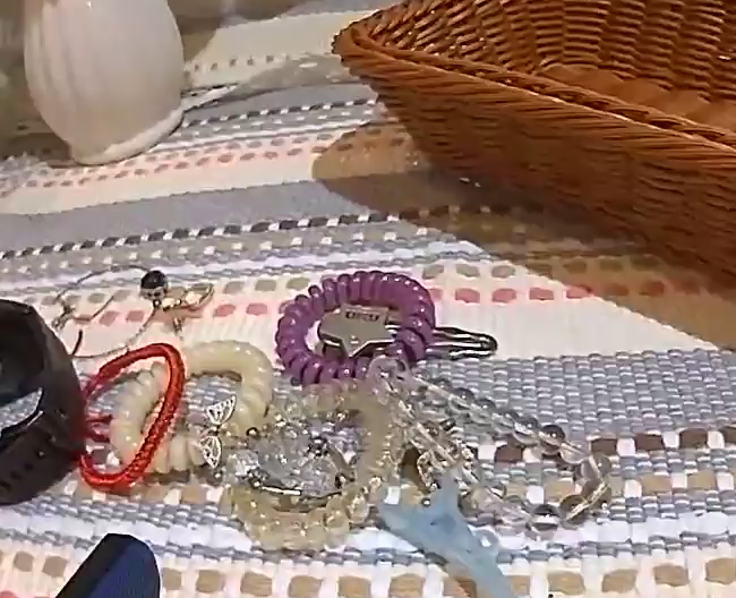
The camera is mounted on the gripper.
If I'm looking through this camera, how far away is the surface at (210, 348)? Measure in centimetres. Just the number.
22.9
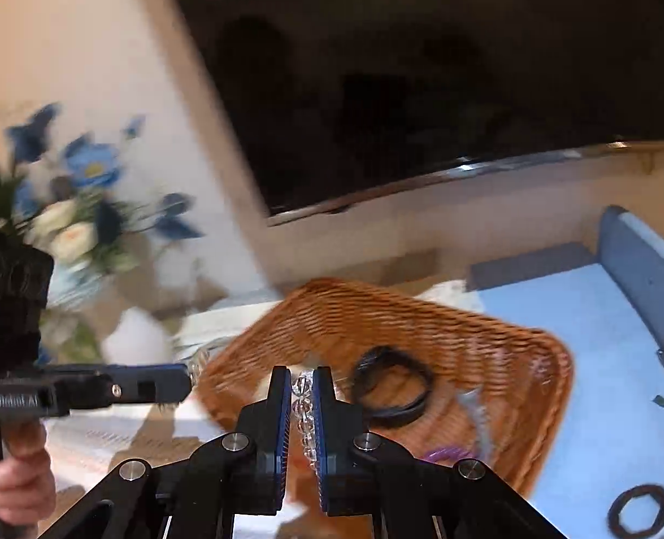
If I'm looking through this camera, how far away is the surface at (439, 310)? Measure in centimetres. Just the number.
27.3
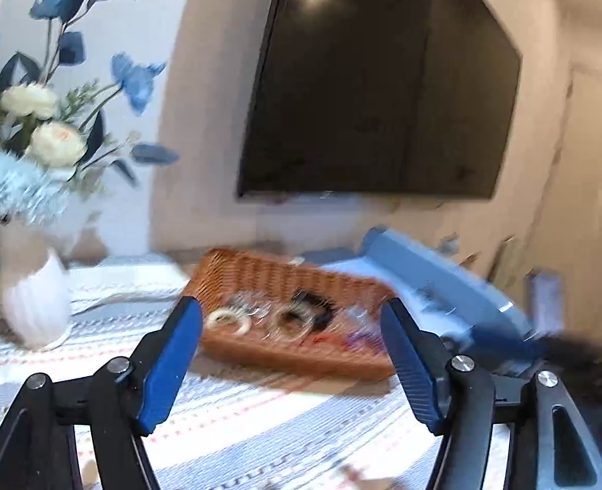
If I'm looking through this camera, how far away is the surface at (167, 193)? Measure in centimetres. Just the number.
42.6
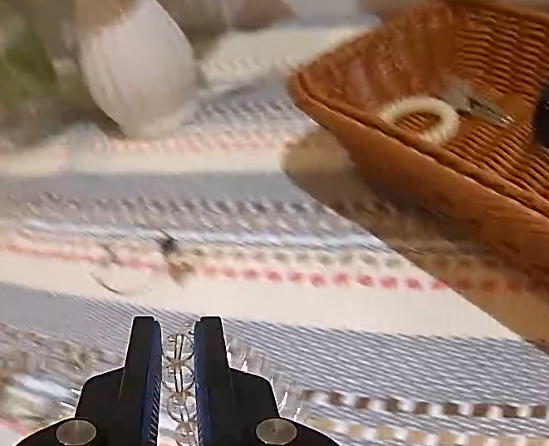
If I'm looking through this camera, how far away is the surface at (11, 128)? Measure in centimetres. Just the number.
48.1
